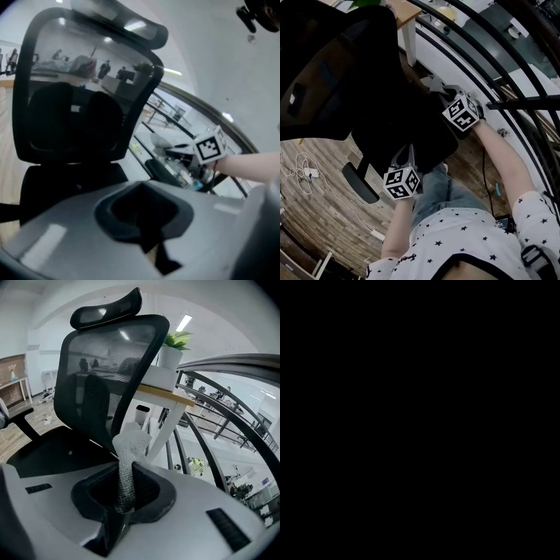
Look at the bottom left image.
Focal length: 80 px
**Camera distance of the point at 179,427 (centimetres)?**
142.5 centimetres

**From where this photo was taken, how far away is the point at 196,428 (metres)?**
0.447 metres

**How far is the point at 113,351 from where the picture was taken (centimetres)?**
20.6 centimetres

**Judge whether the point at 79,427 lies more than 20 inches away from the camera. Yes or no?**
No

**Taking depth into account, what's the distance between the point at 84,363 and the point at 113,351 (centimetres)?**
12.9 centimetres

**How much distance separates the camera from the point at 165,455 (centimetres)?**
71.5 centimetres

